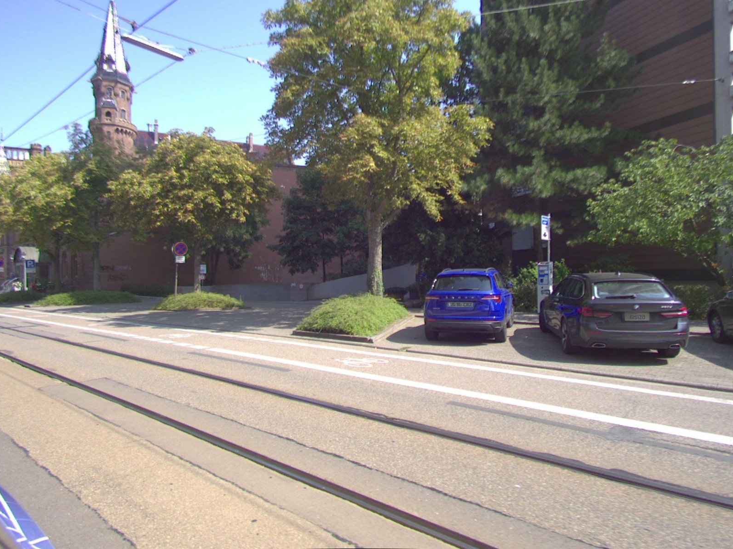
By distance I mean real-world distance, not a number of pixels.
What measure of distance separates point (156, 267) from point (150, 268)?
1.77ft

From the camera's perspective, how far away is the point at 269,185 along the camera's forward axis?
72.1ft

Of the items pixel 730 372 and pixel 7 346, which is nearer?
pixel 730 372

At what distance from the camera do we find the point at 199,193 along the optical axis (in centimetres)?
1956

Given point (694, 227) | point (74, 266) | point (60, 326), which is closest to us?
point (694, 227)

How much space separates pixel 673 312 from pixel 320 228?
28845 mm

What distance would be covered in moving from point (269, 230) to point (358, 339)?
121 ft

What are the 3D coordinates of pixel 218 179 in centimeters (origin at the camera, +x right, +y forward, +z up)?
(-644, 1987, 404)

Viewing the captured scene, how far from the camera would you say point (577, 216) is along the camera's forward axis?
2057 cm

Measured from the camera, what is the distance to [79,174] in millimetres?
28009

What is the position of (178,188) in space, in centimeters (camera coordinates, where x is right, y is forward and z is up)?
(-829, 2007, 369)

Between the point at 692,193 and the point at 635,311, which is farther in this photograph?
the point at 692,193

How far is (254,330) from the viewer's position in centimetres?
1320

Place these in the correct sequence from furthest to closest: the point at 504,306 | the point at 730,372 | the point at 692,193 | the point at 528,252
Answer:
1. the point at 528,252
2. the point at 692,193
3. the point at 504,306
4. the point at 730,372

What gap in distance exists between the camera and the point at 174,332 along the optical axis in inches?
524

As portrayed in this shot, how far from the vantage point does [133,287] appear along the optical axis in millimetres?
37998

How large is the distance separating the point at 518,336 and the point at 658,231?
6.96m

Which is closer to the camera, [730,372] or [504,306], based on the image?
[730,372]

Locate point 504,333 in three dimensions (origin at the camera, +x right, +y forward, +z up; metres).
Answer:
(2.89, 9.63, -1.21)

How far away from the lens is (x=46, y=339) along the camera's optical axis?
1157 centimetres

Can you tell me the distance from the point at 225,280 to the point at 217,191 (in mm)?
21976

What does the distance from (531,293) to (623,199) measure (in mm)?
4307

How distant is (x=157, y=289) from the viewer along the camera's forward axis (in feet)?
114
